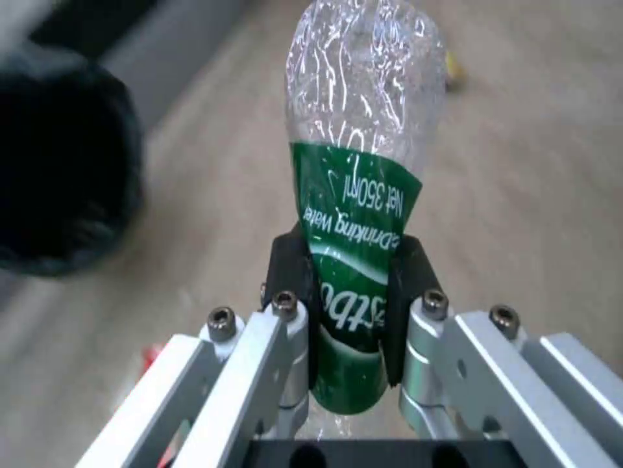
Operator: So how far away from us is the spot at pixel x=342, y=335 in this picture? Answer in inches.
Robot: 4.0 in
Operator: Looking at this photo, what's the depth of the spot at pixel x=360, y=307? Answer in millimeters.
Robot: 101 mm
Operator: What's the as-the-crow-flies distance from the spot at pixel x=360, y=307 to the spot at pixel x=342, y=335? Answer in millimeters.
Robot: 9 mm
